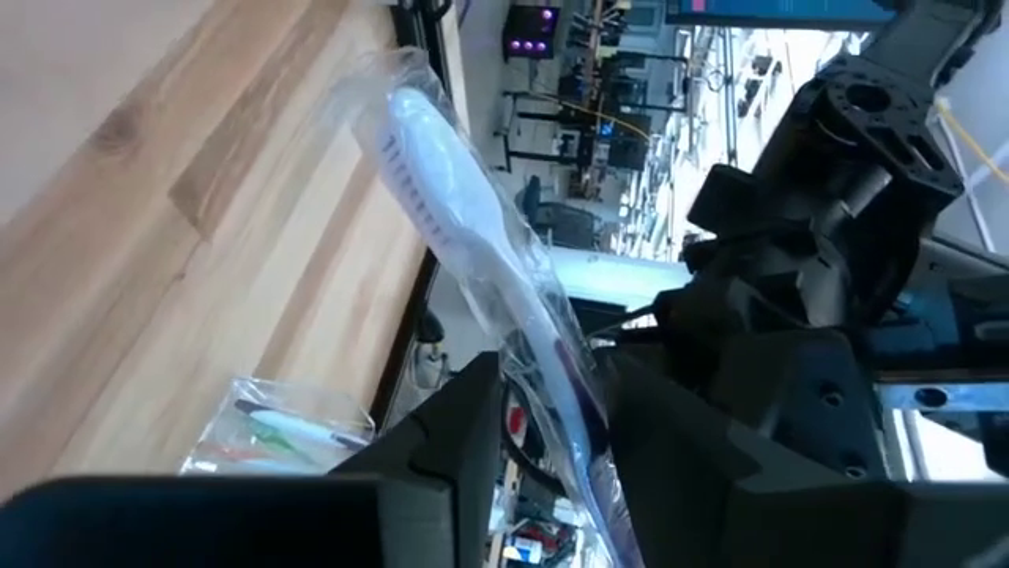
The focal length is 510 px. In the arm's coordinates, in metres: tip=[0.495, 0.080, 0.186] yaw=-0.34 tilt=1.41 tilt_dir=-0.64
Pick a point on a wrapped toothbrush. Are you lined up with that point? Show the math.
Wrapped toothbrush: at (473, 270)
Spot straight below the gripper: left of the image
Gap right in the image ≈ 0.006 m
Gap up in the image ≈ 0.021 m
Image right, in the arm's axes = (cos(yaw), sin(yaw)) = (cos(-0.34), sin(-0.34)) = (0.943, -0.333)
Image up, in the arm's axes = (-sin(yaw), cos(yaw)) = (0.333, 0.943)
Move = gap right × image right + gap up × image up = 0.006 × (0.943, -0.333) + 0.021 × (0.333, 0.943) = (0.013, 0.018) m
New position = tip + move = (0.495, 0.080) + (0.013, 0.018) = (0.508, 0.098) m
Distance to move = √(0.013² + 0.018²) = 0.022 m
Lined up (within 0.02 m)? 0.022 ≥ 0.02, so no
